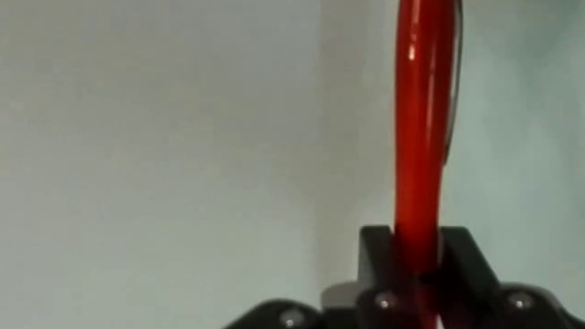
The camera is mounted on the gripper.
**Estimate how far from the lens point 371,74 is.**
I'd estimate 0.192 m.

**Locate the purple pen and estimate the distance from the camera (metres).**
This photo doesn't show any purple pen.

